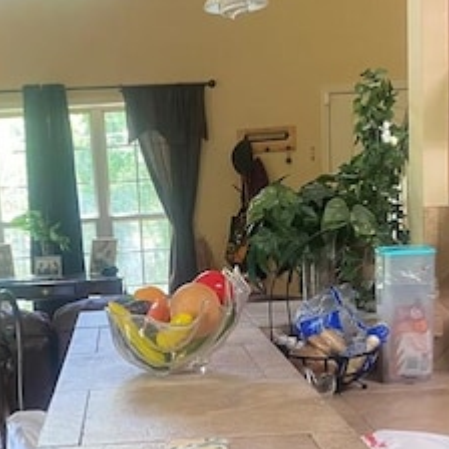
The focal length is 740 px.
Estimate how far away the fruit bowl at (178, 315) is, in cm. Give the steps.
Opposite edges: (109, 326), (250, 291)
Real size ≈ 25.0 cm
Size in pixels = √((250 − 109)² + (326 − 291)²) = 145 px
Distance = focal length × real size / size in pixels = 740 × 25.0 / 145 = 127.6 cm
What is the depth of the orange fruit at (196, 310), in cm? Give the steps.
Opposite edges: (198, 282), (198, 335)
Real size ≈ 9.1 cm
Size in pixels = 335 − 282 = 53 px
Distance = focal length × real size / size in pixels = 740 × 9.1 / 53 = 127.1 cm
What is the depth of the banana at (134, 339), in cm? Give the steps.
Opposite edges: (108, 303), (160, 367)
Real size ≈ 14.2 cm
Size in pixels = √((160 − 108)² + (367 − 303)²) = 82 px
Distance = focal length × real size / size in pixels = 740 × 14.2 / 82 = 128.1 cm
